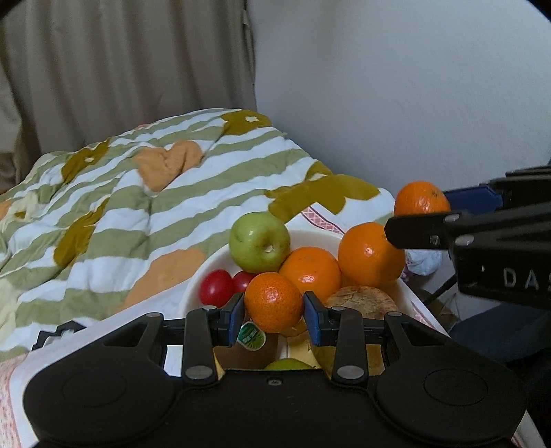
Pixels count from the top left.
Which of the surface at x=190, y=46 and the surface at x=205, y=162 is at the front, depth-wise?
The surface at x=205, y=162
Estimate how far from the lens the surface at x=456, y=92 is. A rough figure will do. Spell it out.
Forty-one centimetres
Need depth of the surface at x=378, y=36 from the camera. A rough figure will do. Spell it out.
Forty-nine centimetres
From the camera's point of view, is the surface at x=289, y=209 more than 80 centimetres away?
No
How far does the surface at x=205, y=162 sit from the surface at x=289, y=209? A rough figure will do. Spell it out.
Thirty-seven centimetres
